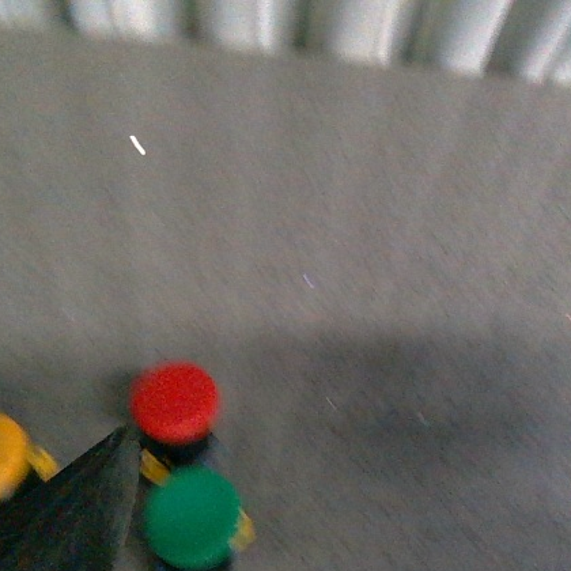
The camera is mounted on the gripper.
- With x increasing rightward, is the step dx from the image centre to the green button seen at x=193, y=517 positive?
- No
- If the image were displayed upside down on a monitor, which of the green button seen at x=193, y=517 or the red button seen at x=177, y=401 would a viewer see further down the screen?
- The red button
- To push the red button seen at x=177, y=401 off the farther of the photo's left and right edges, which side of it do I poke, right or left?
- Left
